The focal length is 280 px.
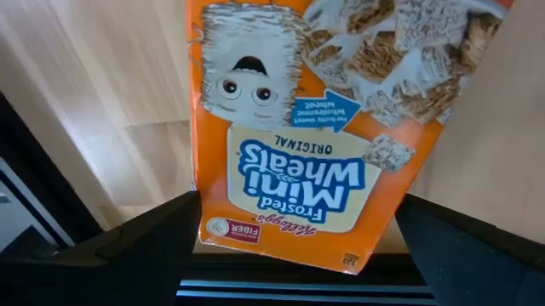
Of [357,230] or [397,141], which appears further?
[357,230]

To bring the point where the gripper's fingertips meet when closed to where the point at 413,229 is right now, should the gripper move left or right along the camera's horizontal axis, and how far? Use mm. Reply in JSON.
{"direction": "right", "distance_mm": 38}

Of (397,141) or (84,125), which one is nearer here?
(397,141)

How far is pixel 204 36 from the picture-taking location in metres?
0.071

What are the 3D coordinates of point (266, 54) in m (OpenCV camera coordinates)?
(-0.002, -0.026, 0.070)

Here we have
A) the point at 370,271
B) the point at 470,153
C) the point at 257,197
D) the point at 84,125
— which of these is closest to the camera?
the point at 257,197

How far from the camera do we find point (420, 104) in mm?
71

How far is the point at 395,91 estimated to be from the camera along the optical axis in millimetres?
70

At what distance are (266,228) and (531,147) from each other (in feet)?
0.390

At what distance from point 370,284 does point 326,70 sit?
0.497 feet

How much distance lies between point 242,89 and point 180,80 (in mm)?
57

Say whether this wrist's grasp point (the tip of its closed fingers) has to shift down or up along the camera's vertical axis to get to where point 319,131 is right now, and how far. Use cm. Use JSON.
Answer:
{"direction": "up", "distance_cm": 2.6}

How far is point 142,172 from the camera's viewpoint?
0.156 meters

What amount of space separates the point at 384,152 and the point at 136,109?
11.4 cm

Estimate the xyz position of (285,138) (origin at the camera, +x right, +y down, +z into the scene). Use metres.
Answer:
(0.003, -0.005, 0.084)

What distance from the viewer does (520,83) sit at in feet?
0.341

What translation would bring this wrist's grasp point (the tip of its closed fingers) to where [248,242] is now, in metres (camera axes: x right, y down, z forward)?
(-0.021, 0.018, 0.007)

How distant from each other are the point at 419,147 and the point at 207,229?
0.281ft

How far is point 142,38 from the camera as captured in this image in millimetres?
114

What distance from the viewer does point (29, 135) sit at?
0.151m

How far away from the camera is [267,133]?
0.276 ft

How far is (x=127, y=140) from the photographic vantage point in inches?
5.71

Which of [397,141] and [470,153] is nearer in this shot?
[397,141]

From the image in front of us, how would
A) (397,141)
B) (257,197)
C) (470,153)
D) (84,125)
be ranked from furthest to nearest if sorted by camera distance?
(84,125), (470,153), (257,197), (397,141)

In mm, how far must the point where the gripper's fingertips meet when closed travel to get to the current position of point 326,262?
29

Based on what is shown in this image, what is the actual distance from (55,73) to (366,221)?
0.153 metres

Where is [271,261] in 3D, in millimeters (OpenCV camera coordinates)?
(-2, 70, 182)
